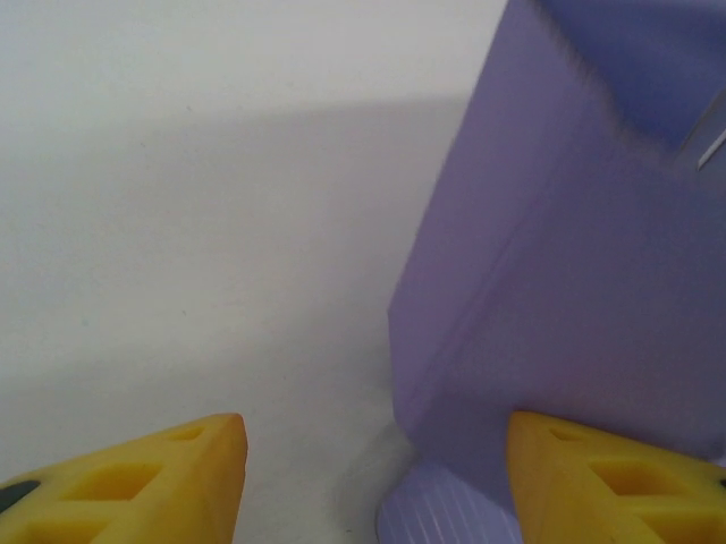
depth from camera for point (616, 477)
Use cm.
7.0 cm
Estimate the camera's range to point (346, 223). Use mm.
195 mm
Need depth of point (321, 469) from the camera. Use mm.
140 mm
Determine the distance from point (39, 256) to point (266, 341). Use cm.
8.0 cm
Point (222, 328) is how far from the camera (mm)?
154 mm
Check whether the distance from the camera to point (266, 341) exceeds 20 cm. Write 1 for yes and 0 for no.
0
